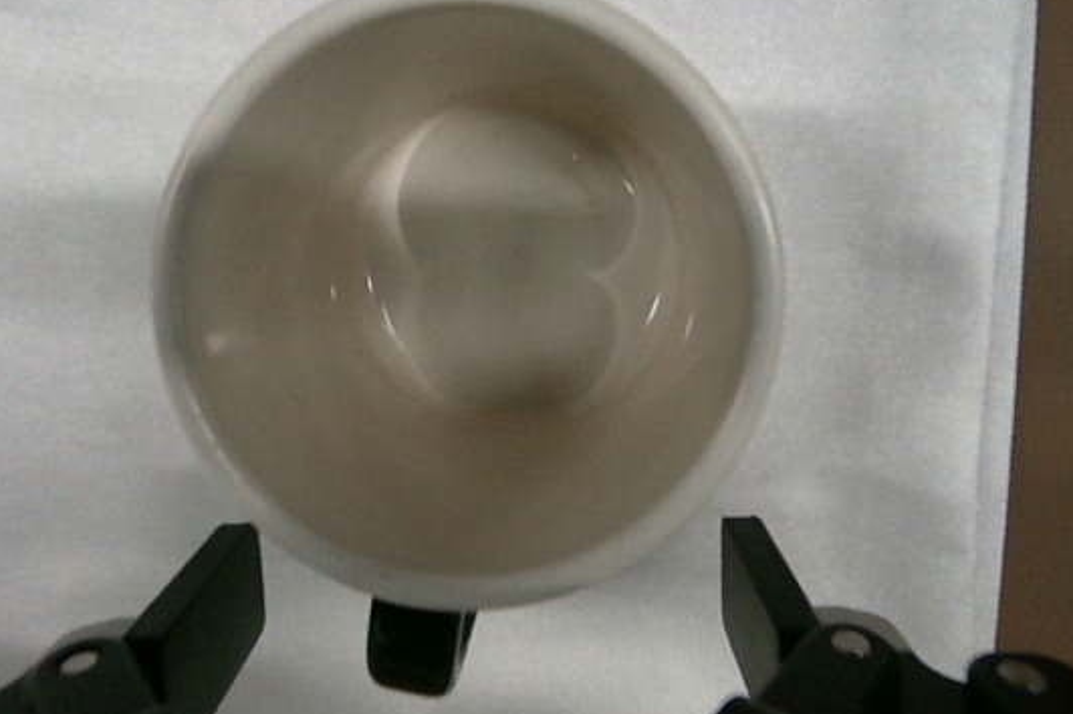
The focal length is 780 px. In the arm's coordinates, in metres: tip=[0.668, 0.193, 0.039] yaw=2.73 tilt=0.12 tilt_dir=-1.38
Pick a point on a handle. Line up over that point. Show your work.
Handle: pixel (416, 646)
Going straight down, the gripper lands at: (509, 485)
Error right in the image ≈ -0.011 m
Error up in the image ≈ -0.014 m
Image right, in the arm's axes = (cos(yaw), sin(yaw)) = (cos(2.73), sin(2.73)) = (-0.916, 0.400)
Image up, in the arm's axes = (-sin(yaw), cos(yaw)) = (-0.400, -0.916)
Move = error right × image right + error up × image up = -0.011 × (-0.916, 0.400) + (-0.014) × (-0.400, -0.916) = (0.016, 0.008) m
Goal = tip + move = (0.668, 0.193) + (0.016, 0.008) = (0.684, 0.201) m
Length of the move = √(0.016² + 0.008²) = 0.018 m
Lined up to begin with (within 0.02 m)? 0.018 < 0.02, so yes
